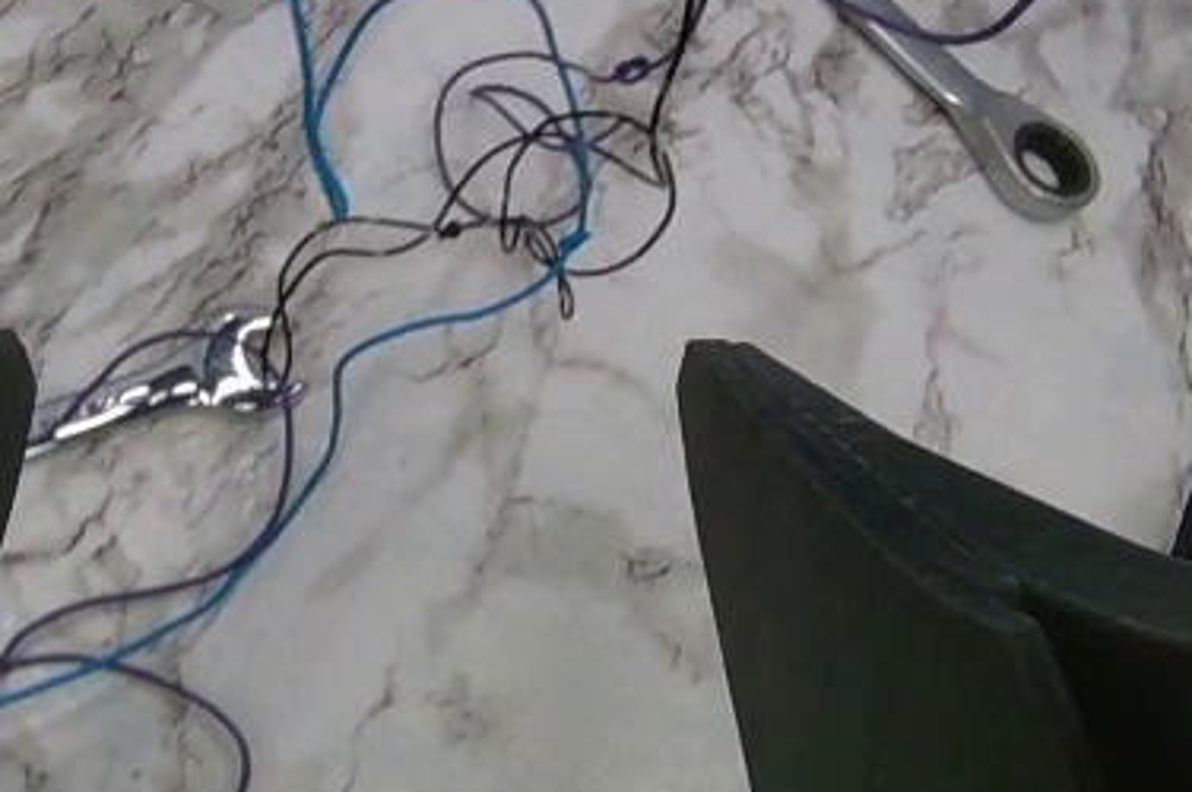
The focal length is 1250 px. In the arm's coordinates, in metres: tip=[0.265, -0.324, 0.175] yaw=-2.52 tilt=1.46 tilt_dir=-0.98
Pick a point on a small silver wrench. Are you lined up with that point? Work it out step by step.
Small silver wrench: at (1028, 156)
Spot straight below the gripper: (235, 679)
Gap right in the image ≈ 0.251 m
Gap up in the image ≈ 0.178 m
Image right, in the arm's axes = (cos(yaw), sin(yaw)) = (cos(-2.52), sin(-2.52)) = (-0.813, -0.582)
Image up, in the arm's axes = (-sin(yaw), cos(yaw)) = (0.582, -0.813)
Move = gap right × image right + gap up × image up = 0.251 × (-0.813, -0.582) + 0.178 × (0.582, -0.813) = (-0.100, -0.291) m
Target = tip + move = (0.265, -0.324) + (-0.100, -0.291) = (0.165, -0.615) m
Length of the move = √((-0.100)² + (-0.291)²) = 0.308 m
Lined up (within 0.02 m)? 0.308 ≥ 0.02, so no
